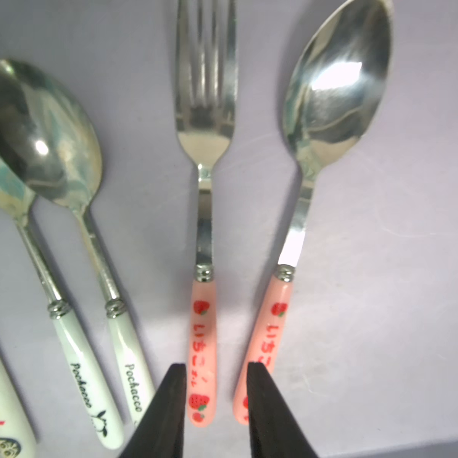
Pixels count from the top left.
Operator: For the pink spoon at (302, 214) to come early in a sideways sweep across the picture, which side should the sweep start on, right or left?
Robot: right
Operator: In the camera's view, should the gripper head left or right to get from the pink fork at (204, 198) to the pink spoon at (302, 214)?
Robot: right
